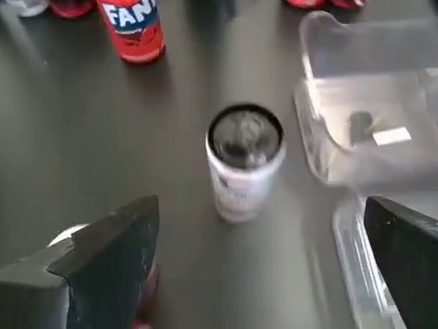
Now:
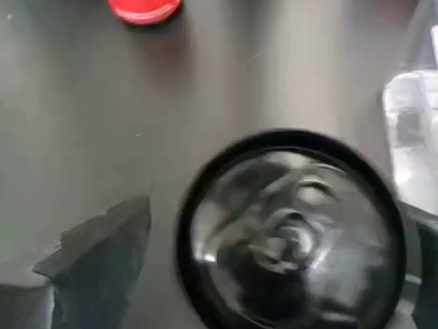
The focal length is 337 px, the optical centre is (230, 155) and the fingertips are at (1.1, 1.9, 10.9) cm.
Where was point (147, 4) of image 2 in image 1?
[143, 51]
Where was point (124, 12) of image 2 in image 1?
[128, 56]
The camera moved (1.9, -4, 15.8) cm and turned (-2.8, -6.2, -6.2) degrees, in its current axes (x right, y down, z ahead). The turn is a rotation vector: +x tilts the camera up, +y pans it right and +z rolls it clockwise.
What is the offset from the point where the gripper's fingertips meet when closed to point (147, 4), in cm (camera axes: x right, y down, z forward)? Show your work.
Match in image 1: (143, 51)
Lens distortion: small
With the camera's turn undone = (143, 51) rotated by (2.8, 6.2, 6.2) degrees = (192, 28)
Disparity in x = 192 - 147 = 45 px
Pixels from centre = 192 - 230 = -38 px
Depth = (focal length * move right - pixels from centre * move ahead) / disparity = (337 * 1.9 - (-38) * 15.8) / 45 = (640.3 - (-600.4)) / 45 = 1240.7 / 45 = 27.6 cm
Right of the camera = (x - centre x) * depth / focal length = (147 - 230) * 27.6 / 337 = -6.8 cm
Down from the camera = (y - centre y) * depth / focal length = (4 - 155) * 27.6 / 337 = -12.4 cm
Offset = (right, down, depth) - fingertips = (-6.8, -12.4, 27.6) - (1.1, 1.9, 10.9) = (-7.9, -14.3, 16.7) cm
Between the fingers? no
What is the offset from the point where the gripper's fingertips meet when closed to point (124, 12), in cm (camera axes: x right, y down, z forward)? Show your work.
Match in image 1: (128, 56)
Lens distortion: small
With the camera's turn undone = (128, 56) rotated by (2.8, 6.2, 6.2) degrees = (177, 32)
Disparity in x = 177 - 124 = 53 px
Pixels from centre = 177 - 230 = -53 px
Depth = (focal length * move right - pixels from centre * move ahead) / disparity = (337 * 1.9 - (-53) * 15.8) / 53 = (640.3 - (-837.4)) / 53 = 1477.7 / 53 = 27.9 cm
Right of the camera = (x - centre x) * depth / focal length = (124 - 230) * 27.9 / 337 = -8.8 cm
Down from the camera = (y - centre y) * depth / focal length = (12 - 155) * 27.9 / 337 = -11.8 cm
Offset = (right, down, depth) - fingertips = (-8.8, -11.8, 27.9) - (1.1, 1.9, 10.9) = (-9.9, -13.7, 17.0) cm
Between the fingers? no
